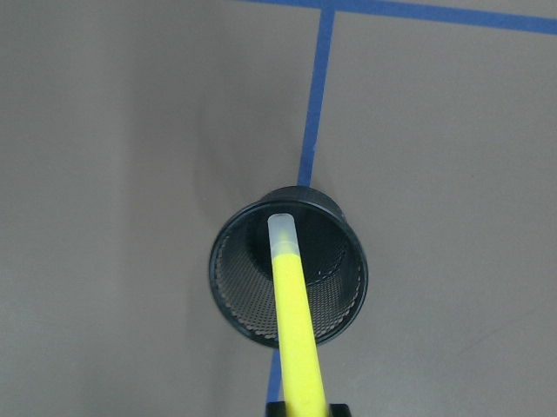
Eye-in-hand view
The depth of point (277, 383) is 33.8 cm.
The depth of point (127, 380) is 35.4 cm.
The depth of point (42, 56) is 31.5 cm.
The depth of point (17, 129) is 32.8 cm.
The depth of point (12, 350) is 36.2 cm.
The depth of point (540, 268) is 30.1 cm.
